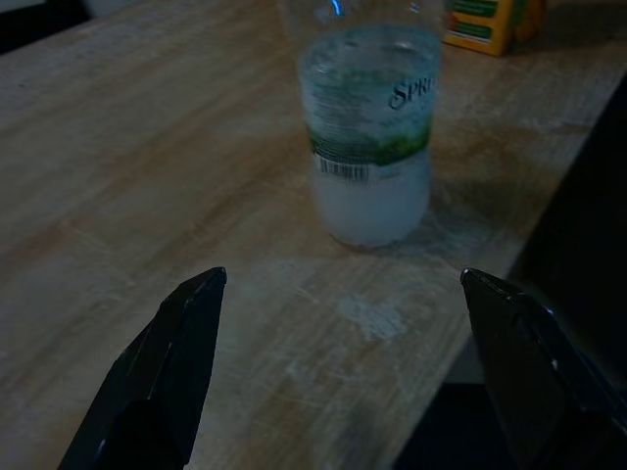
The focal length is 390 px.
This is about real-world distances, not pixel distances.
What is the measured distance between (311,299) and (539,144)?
191 millimetres

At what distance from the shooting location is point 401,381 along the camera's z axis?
176 mm

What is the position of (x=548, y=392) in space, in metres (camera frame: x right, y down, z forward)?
(0.041, 0.028, 0.070)

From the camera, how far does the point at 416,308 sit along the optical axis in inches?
7.84

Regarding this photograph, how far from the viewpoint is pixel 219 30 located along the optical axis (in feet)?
1.56

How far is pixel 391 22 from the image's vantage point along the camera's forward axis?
15.2cm

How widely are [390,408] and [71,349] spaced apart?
162mm

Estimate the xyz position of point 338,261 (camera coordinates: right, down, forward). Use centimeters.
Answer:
(1.4, 1.6, 22.3)

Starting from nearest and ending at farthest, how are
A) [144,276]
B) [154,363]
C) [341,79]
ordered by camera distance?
[154,363]
[341,79]
[144,276]

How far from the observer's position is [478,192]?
248 millimetres

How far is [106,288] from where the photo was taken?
230 millimetres

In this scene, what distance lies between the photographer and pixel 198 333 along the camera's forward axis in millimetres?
86

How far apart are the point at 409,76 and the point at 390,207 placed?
0.07 metres

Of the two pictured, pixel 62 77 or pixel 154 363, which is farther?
pixel 62 77

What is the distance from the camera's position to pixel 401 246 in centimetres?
22.7

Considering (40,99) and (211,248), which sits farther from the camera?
(40,99)

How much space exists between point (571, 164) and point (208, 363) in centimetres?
26.4

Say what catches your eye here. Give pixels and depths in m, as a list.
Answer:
- bottle (371, 147): 0.181 m
